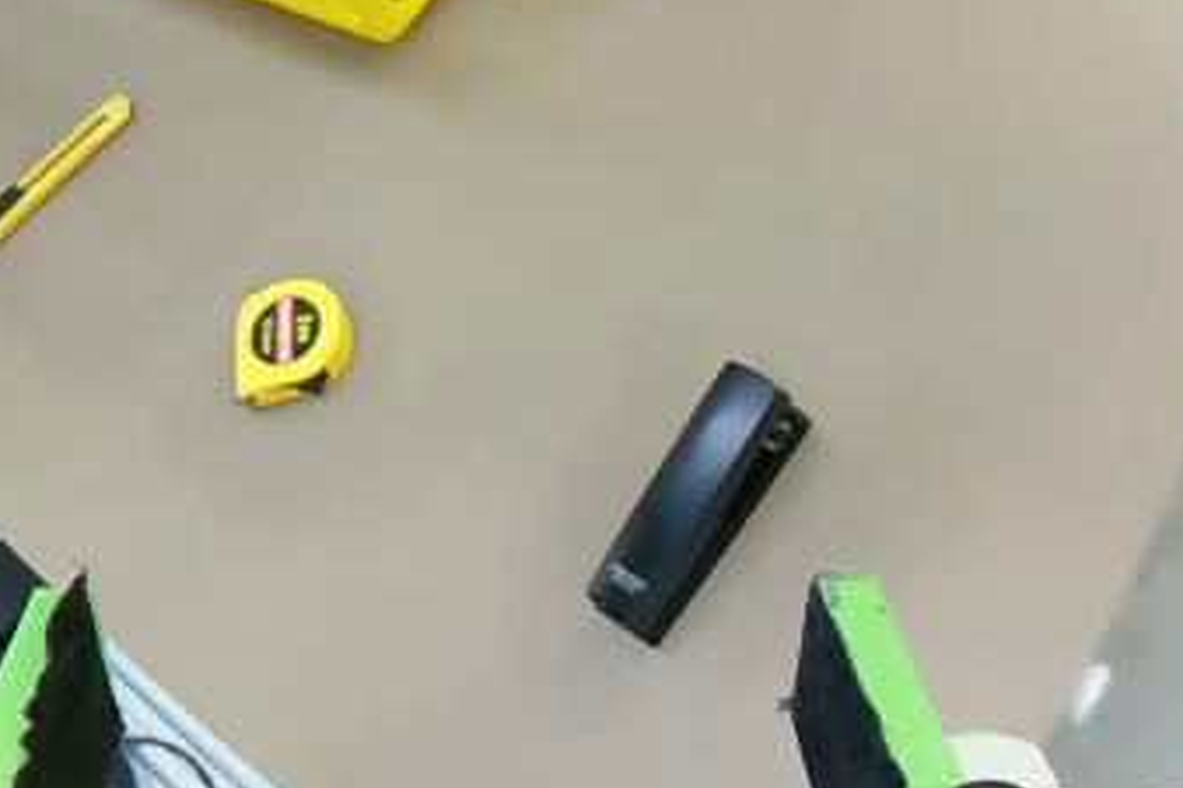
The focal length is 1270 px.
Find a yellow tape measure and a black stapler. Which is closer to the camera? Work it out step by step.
Yellow tape measure: at (292, 323), depth: about 63.5 cm
Black stapler: at (743, 429), depth: about 48.9 cm
Depths: 48.9 < 63.5
Closer to the camera: black stapler
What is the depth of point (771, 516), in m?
0.517
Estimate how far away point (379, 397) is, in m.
0.616
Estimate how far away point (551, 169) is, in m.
0.652
